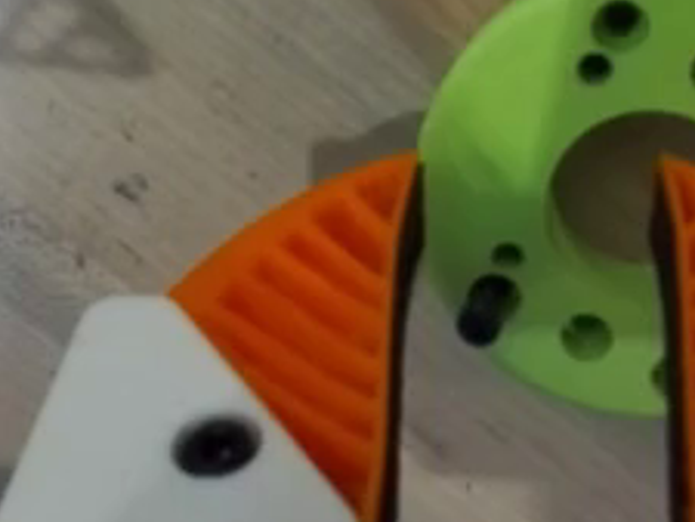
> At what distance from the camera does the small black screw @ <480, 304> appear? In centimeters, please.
Estimated at 20.2 cm.
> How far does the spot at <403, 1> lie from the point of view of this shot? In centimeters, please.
The camera is 21.7 cm from the spot at <403, 1>.
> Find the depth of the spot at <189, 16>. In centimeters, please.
I'd estimate 22.8 cm.
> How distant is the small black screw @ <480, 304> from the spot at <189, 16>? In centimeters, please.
Approximately 8.3 cm.
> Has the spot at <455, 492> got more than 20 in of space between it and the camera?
no
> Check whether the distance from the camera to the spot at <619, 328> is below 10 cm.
no
